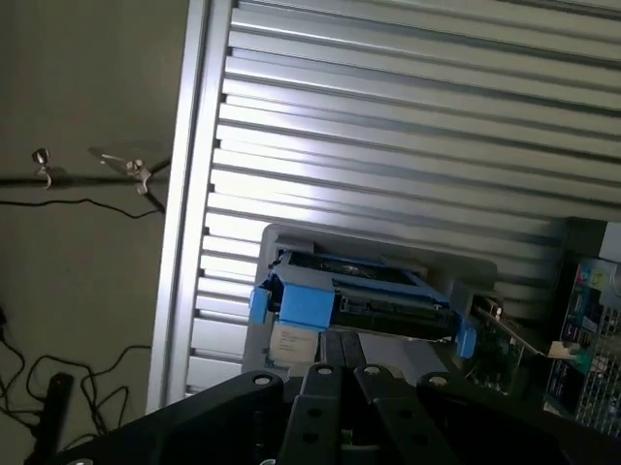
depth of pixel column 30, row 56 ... 118.9 centimeters
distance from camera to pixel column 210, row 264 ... 35.8 centimeters
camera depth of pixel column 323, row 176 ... 34.4 centimeters
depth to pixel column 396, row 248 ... 34.9 centimeters
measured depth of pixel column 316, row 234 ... 34.7 centimeters
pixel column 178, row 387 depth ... 37.4 centimeters
